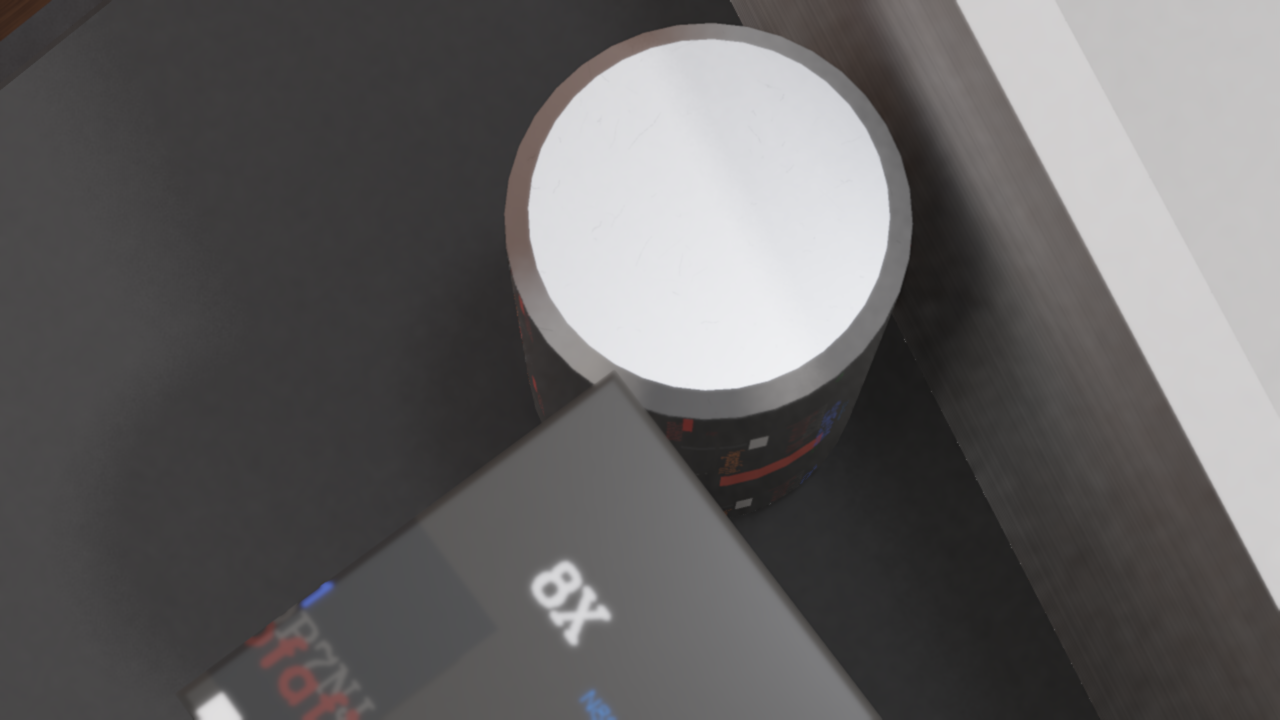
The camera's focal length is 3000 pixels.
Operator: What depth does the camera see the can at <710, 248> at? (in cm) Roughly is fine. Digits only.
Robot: 48
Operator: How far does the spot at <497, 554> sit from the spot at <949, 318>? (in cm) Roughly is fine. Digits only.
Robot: 27
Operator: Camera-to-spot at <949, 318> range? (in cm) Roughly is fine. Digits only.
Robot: 55
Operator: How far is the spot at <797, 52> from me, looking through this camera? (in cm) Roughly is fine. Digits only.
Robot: 49
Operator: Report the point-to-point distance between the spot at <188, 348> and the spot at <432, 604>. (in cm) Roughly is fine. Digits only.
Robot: 32
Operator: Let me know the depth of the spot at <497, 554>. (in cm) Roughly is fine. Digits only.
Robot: 29
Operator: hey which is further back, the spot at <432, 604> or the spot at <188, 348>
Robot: spot at <188, 348>
